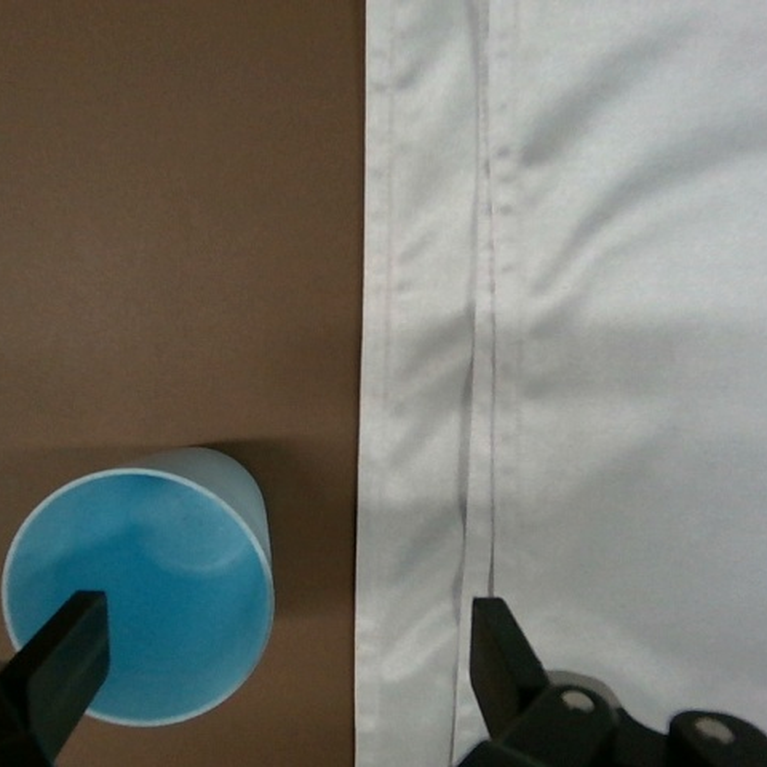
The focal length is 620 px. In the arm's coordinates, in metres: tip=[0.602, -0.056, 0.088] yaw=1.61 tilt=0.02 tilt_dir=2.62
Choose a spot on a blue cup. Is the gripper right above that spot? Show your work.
Blue cup: pixel (139, 584)
Spot straight below the gripper: (302, 525)
Error right in the image ≈ -0.064 m
Error up in the image ≈ -0.018 m
Image right, in the arm's axes = (cos(yaw), sin(yaw)) = (cos(1.61), sin(1.61)) = (-0.039, 0.999)
Image up, in the arm's axes = (-sin(yaw), cos(yaw)) = (-0.999, -0.039)
Move = error right × image right + error up × image up = -0.064 × (-0.039, 0.999) + (-0.018) × (-0.999, -0.039) = (0.020, -0.063) m
Target = tip + move = (0.602, -0.056) + (0.020, -0.063) = (0.622, -0.119) m
Distance to move = √(0.020² + (-0.063)²) = 0.066 m
Lined up (within 0.02 m)? 0.066 ≥ 0.02, so no
